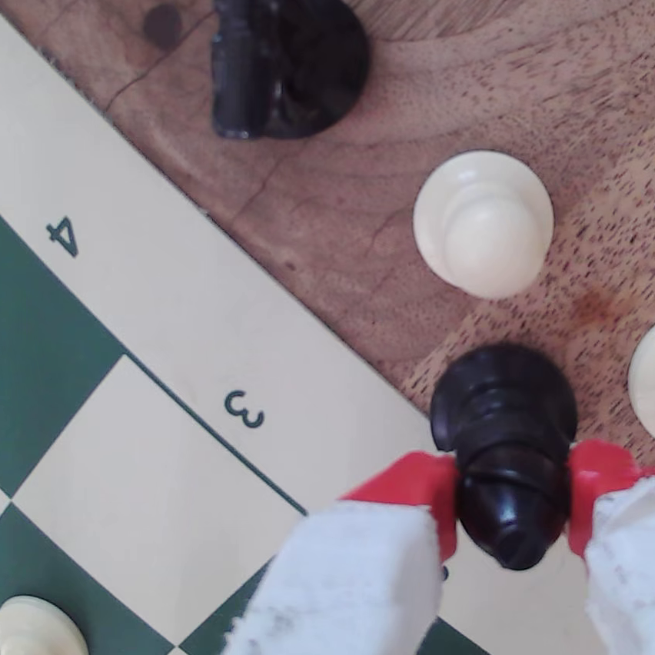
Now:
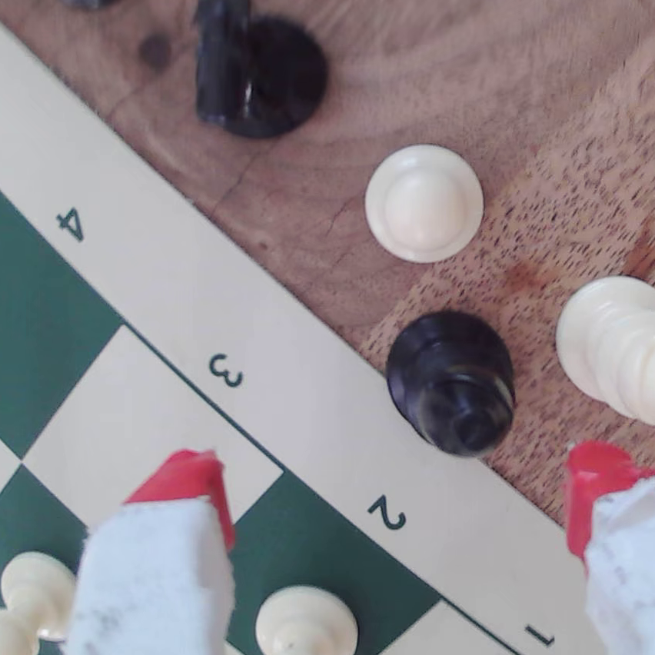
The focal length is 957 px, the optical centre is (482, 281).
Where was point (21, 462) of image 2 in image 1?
[10, 500]
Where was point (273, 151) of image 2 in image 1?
[303, 153]
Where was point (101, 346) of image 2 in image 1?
[99, 377]
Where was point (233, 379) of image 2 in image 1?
[252, 419]
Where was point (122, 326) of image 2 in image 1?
[123, 355]
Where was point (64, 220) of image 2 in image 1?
[56, 231]
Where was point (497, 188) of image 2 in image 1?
[568, 204]
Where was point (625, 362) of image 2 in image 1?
out of view
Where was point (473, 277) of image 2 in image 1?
[536, 307]
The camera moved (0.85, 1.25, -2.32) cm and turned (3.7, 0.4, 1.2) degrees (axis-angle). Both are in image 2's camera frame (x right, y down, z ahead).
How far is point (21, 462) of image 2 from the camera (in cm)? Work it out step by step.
Match in image 1: (10, 500)
Lens distortion: too large to triangulate
Depth by eye ≈ 15.5 cm
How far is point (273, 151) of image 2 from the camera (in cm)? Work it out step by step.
Match in image 1: (303, 153)
Lens distortion: small
With the camera's turn undone = (303, 153) rotated by (-3.7, -0.4, -1.2) degrees = (295, 219)
Shift in y = 219 - 151 = 68 px
Pixels from centre = 219 - 281 = -62 px
Depth = (focal length · move down - pixels from centre · move ahead) / shift = (957 · 1.25 - (-62) · (-2.32)) / 68 = (1196.25 - 143.84) / 68 = 1052.41 / 68 = 15.5 cm
